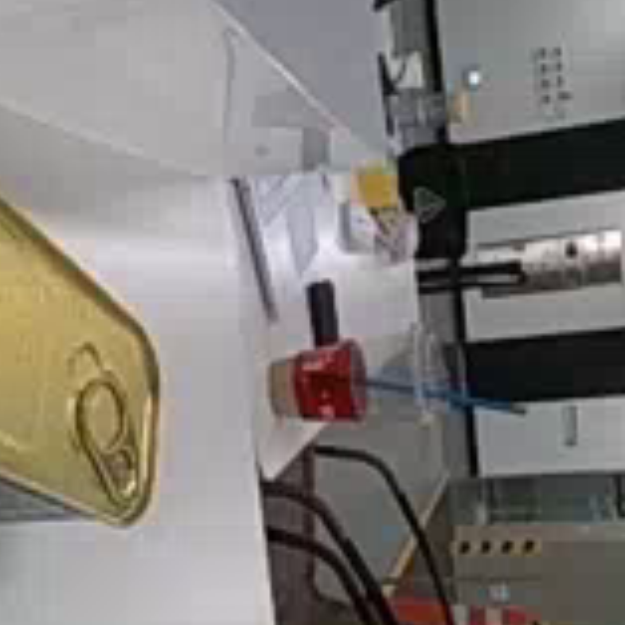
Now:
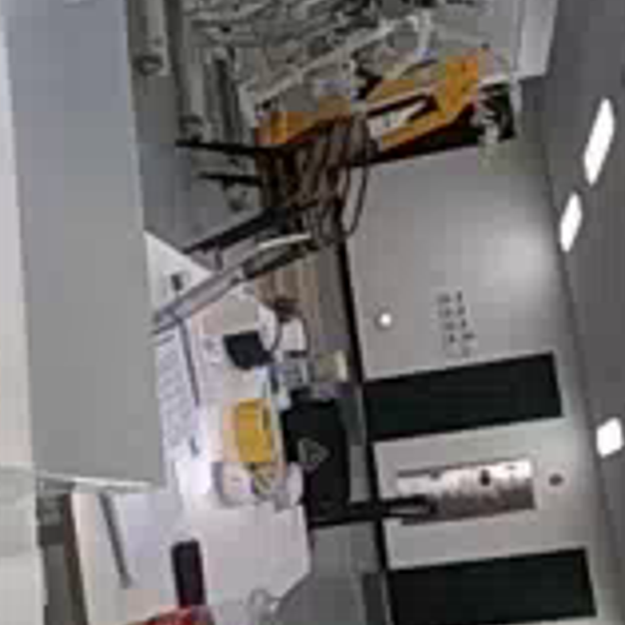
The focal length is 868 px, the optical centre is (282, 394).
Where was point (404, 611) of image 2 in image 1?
[480, 383]
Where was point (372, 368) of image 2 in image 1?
[458, 132]
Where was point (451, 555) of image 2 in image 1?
[532, 328]
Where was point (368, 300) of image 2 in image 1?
[456, 57]
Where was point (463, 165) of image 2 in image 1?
out of view
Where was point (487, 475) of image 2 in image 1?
[574, 247]
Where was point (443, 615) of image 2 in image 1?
[520, 387]
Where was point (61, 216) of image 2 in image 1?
out of view
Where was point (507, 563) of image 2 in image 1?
[589, 337]
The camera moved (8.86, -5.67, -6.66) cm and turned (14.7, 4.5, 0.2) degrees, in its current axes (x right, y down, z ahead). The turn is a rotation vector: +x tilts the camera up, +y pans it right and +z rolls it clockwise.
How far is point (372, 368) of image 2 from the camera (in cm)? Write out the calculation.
Same point in image 1: (458, 132)
Lens distortion: small
Without the rotation = (458, 132) rotated by (-14.7, -4.5, -0.2) degrees = (381, 364)
Disparity in x = 381 - 372 = 9 px, too small to triangulate
Estimated depth ≈ 791.8 cm
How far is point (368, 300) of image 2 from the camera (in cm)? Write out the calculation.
Same point in image 1: (456, 57)
Lens distortion: small
Without the rotation = (456, 57) rotated by (-14.7, -4.5, -0.2) degrees = (377, 297)
Disparity in x = 377 - 368 = 9 px, too small to triangulate
Estimated depth ≈ 798.1 cm
